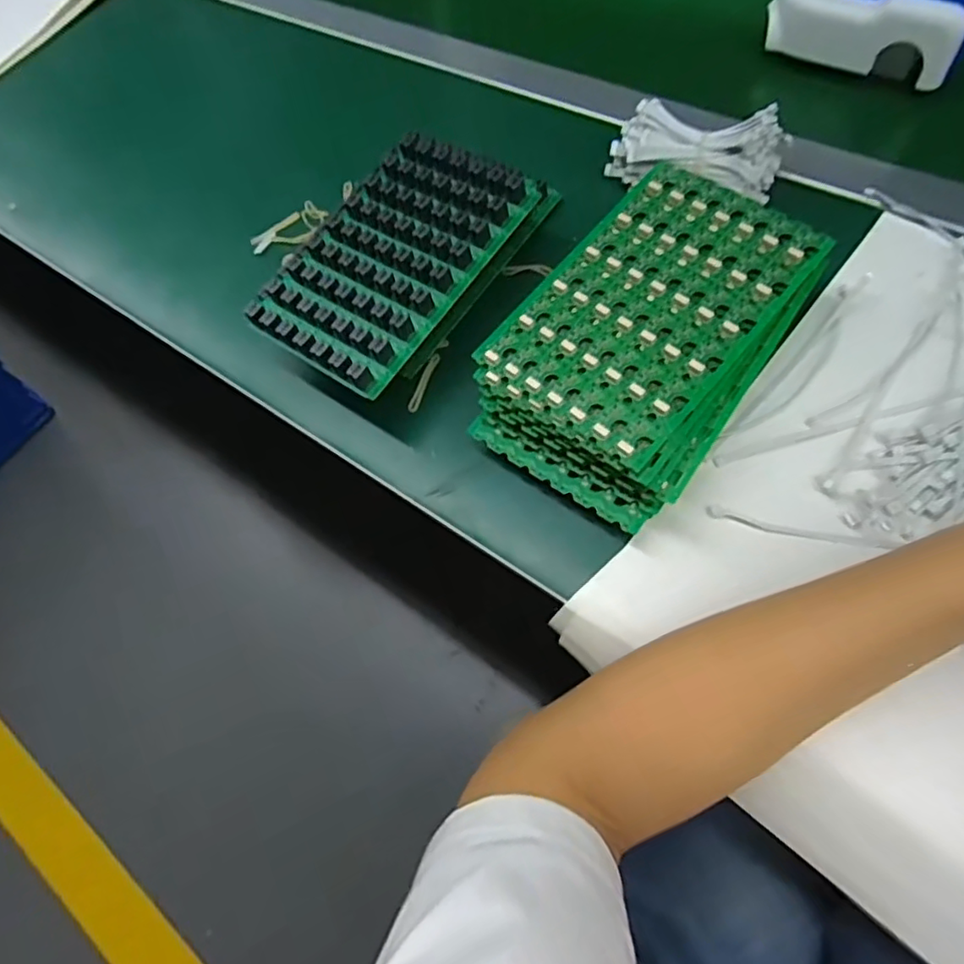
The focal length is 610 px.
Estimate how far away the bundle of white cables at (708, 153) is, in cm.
43.7
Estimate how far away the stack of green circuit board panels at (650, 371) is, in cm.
37.4
